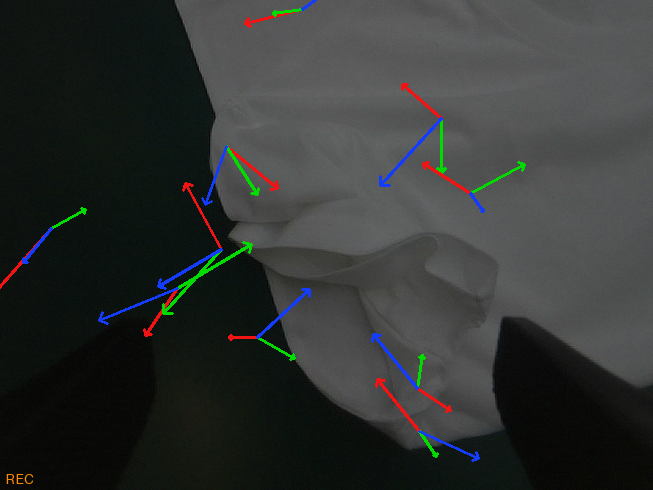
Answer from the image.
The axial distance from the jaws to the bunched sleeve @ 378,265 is 141 millimeters.
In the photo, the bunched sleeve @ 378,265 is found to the right of the gripper.
